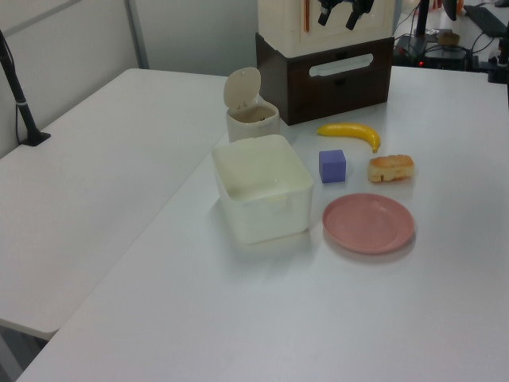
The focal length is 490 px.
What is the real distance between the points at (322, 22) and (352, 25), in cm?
9.5
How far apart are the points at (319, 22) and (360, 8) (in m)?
0.10
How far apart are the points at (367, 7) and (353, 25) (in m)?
0.05
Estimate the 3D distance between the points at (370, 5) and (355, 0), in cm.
5.1
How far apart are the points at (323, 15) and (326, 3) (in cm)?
3.3
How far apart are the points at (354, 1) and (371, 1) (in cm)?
5.4
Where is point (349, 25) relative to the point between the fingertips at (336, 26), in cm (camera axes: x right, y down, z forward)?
3.6, -0.9, 2.2
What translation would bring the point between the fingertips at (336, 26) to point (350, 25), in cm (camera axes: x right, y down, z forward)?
3.8, -0.9, 2.0
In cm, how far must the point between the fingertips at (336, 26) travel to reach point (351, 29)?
4.4
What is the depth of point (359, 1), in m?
1.11
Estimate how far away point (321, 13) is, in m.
1.10
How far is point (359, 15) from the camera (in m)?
1.15
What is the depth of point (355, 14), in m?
1.15
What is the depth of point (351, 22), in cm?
116.1
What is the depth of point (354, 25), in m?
1.16
